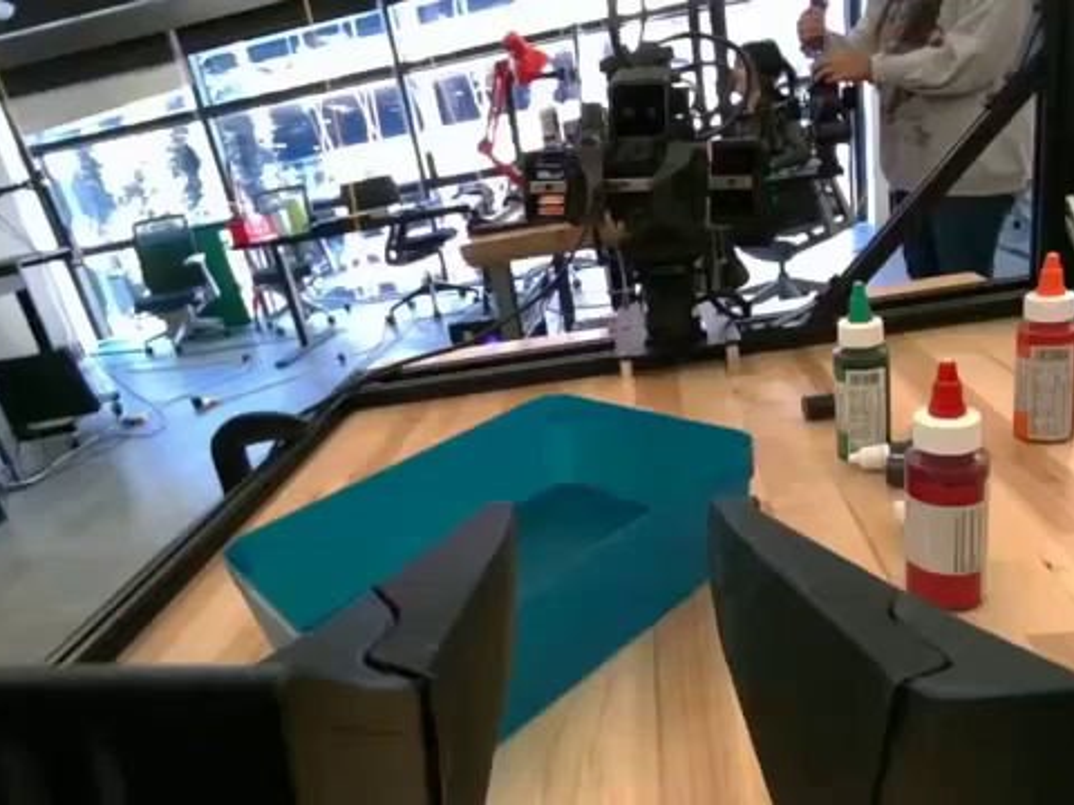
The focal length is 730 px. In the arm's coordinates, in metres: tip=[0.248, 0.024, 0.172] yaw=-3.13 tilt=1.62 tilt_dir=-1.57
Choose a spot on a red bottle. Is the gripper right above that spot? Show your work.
Red bottle: pixel (945, 461)
Where the gripper would land: below the image
Error right in the image ≈ 0.147 m
Error up in the image ≈ 0.195 m
Image right, in the arm's axes = (cos(yaw), sin(yaw)) = (cos(-3.13), sin(-3.13)) = (-1.000, -0.012)
Image up, in the arm's axes = (-sin(yaw), cos(yaw)) = (0.012, -1.000)
Move = error right × image right + error up × image up = 0.147 × (-1.000, -0.012) + 0.195 × (0.012, -1.000) = (-0.145, -0.197) m
New position = tip + move = (0.248, 0.024) + (-0.145, -0.197) = (0.103, -0.173) m
Distance to move = √((-0.145)² + (-0.197)²) = 0.245 m
Lined up (within 0.02 m)? 0.245 ≥ 0.02, so no
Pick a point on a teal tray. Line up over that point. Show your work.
Teal tray: pixel (614, 472)
Where the gripper would land: below the image
Error right in the image ≈ 0.006 m
Error up in the image ≈ 0.357 m
Image right, in the arm's axes = (cos(yaw), sin(yaw)) = (cos(-3.13), sin(-3.13)) = (-1.000, -0.012)
Image up, in the arm's axes = (-sin(yaw), cos(yaw)) = (0.012, -1.000)
Move = error right × image right + error up × image up = 0.006 × (-1.000, -0.012) + 0.357 × (0.012, -1.000) = (-0.002, -0.357) m
New position = tip + move = (0.248, 0.024) + (-0.002, -0.357) = (0.246, -0.333) m
Distance to move = √((-0.002)² + (-0.357)²) = 0.357 m
Lined up before the move (within 0.02 m)? 0.357 ≥ 0.02, so no
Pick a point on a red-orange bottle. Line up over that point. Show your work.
Red-orange bottle: pixel (1050, 332)
Where the gripper would land: below the image
Error right in the image ≈ 0.284 m
Error up in the image ≈ 0.338 m
Image right, in the arm's axes = (cos(yaw), sin(yaw)) = (cos(-3.13), sin(-3.13)) = (-1.000, -0.012)
Image up, in the arm's axes = (-sin(yaw), cos(yaw)) = (0.012, -1.000)
Move = error right × image right + error up × image up = 0.284 × (-1.000, -0.012) + 0.338 × (0.012, -1.000) = (-0.280, -0.341) m
New position = tip + move = (0.248, 0.024) + (-0.280, -0.341) = (-0.032, -0.317) m
Distance to move = √((-0.280)² + (-0.341)²) = 0.441 m
Lined up before the move (within 0.02 m)? 0.441 ≥ 0.02, so no
